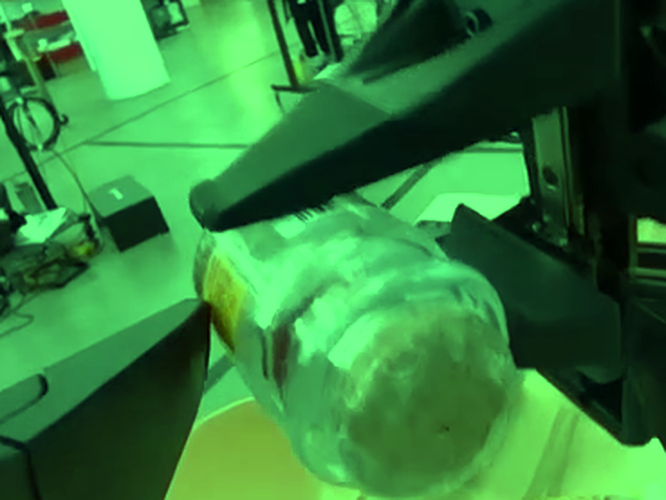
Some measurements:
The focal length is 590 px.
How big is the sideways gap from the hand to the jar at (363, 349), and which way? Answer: Left by 1.1 centimeters
